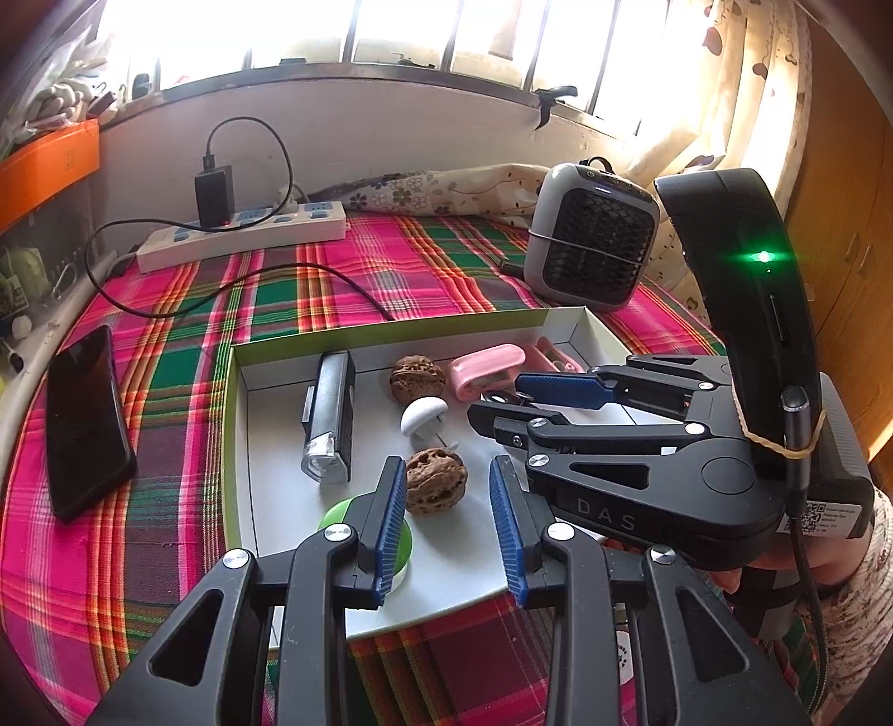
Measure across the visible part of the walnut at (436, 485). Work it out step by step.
Real size ≈ 2.8 cm
Edges: (436, 512), (437, 447)
Size in the image = √((437 − 436)² + (512 − 447)²) = 65 px
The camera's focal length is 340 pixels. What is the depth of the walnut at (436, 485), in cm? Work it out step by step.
Depth = focal length × real size ÷ size in the image = 340 × 2.8 ÷ 65 = 14.6 cm
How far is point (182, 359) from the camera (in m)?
0.187
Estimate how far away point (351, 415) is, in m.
0.172
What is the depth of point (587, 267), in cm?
28.0
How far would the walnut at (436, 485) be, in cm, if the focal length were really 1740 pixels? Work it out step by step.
Depth = focal length × real size ÷ size in the image = 1740 × 2.8 ÷ 65 = 75.0 cm
